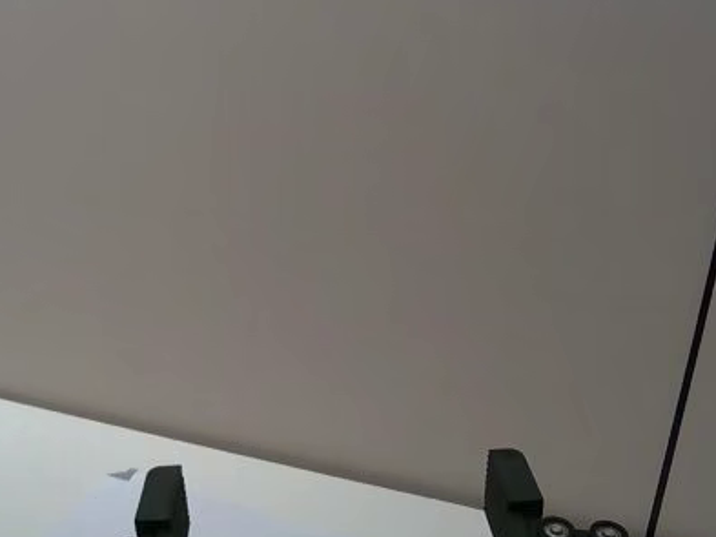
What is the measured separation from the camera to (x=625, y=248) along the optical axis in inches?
15.06

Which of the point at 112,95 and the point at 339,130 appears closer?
the point at 339,130

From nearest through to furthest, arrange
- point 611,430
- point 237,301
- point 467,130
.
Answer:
point 467,130
point 611,430
point 237,301

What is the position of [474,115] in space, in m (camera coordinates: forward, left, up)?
(0.381, -0.060, 0.080)

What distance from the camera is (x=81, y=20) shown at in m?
0.426

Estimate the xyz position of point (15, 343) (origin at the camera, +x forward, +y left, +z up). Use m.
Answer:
(0.530, 0.262, -0.057)

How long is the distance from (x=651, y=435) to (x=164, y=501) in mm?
340

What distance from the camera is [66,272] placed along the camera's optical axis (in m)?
0.494

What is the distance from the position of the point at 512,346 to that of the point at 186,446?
241 mm

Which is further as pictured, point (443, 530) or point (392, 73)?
point (443, 530)

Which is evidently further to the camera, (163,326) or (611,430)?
(163,326)

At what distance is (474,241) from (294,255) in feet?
0.361

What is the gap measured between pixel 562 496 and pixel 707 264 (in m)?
0.166

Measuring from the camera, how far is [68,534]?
412 mm

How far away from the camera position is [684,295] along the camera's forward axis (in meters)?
0.383

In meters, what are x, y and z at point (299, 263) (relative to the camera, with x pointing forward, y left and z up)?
(0.440, 0.036, 0.003)

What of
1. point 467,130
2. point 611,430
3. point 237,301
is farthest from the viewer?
point 237,301

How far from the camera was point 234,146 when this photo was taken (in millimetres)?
426

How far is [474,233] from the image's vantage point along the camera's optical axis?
0.403 meters

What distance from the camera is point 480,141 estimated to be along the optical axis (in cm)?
38.5

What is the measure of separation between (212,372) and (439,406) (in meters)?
0.157

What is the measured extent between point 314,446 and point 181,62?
0.261m

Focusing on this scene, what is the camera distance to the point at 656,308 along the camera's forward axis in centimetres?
38.9
